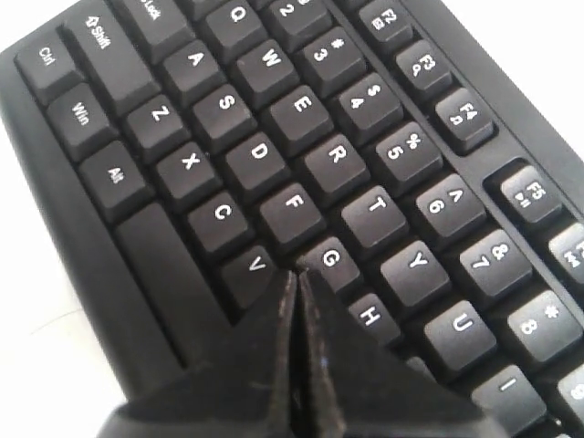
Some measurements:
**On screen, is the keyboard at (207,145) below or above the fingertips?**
Above.

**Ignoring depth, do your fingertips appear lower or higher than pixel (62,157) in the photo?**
Lower.

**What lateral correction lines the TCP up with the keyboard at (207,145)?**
Left 2.7 cm.

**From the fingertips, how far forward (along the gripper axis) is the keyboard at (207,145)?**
3.7 cm.

